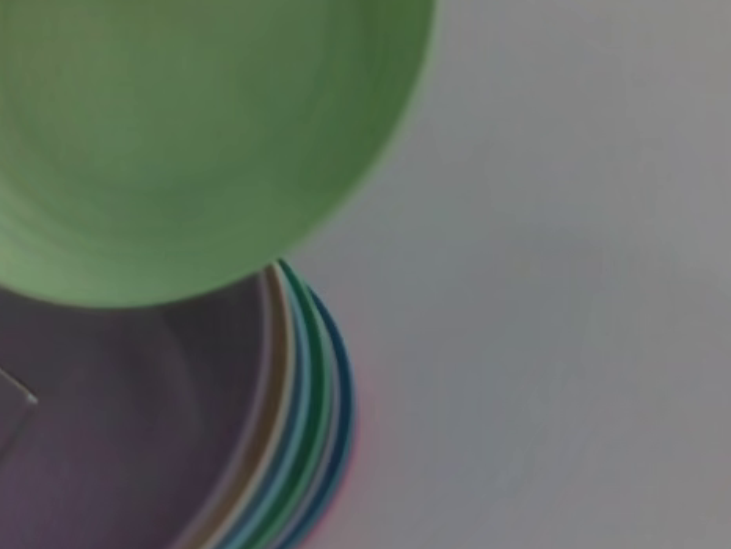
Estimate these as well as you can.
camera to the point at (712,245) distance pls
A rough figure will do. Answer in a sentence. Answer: Along the camera's viewing axis, the point at (712,245) is 52 cm out.
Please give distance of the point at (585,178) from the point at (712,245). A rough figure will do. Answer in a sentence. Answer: The 3D distance between the point at (585,178) and the point at (712,245) comes to 8 cm.
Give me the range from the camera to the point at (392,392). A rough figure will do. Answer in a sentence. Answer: The distance between the lens and the point at (392,392) is 54 cm.
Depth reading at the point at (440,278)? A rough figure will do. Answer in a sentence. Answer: Seen from the camera, the point at (440,278) lies at a depth of 54 cm.
